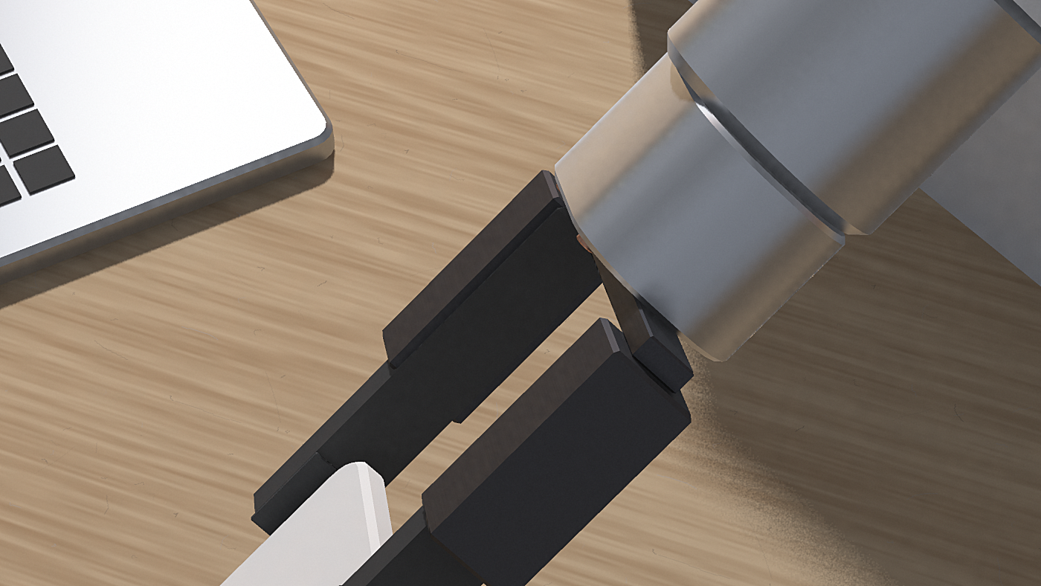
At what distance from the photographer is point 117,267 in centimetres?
127.4

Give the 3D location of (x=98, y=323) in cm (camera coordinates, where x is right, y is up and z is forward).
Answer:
(-13.6, -1.0, 125.8)

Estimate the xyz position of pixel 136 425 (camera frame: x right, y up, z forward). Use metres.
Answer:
(-0.121, -0.042, 1.228)

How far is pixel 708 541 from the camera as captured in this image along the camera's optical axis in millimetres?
1184

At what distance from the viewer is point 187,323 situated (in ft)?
4.12

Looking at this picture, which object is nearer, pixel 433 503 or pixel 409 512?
pixel 433 503

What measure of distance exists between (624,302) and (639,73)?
0.52 m

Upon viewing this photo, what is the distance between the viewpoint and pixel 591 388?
0.77 metres

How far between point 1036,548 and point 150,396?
0.28 metres

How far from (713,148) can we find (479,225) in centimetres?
48.8

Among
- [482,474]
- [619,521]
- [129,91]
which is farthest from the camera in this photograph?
[129,91]

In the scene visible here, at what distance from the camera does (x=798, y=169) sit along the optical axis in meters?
0.79

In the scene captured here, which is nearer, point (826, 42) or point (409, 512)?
point (826, 42)

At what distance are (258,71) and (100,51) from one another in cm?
5.6

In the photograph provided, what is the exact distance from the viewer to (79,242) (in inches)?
50.08

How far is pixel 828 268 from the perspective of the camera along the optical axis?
1255mm

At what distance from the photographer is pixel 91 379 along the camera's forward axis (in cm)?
124.2

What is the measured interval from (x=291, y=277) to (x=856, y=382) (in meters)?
0.19

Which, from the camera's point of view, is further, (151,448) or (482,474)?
(151,448)

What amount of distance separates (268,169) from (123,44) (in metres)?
0.08

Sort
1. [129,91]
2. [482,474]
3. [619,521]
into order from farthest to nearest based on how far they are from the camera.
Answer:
1. [129,91]
2. [619,521]
3. [482,474]

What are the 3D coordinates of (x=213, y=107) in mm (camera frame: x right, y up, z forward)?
(-102, 62, 1303)

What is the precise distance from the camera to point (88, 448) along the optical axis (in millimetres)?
1223
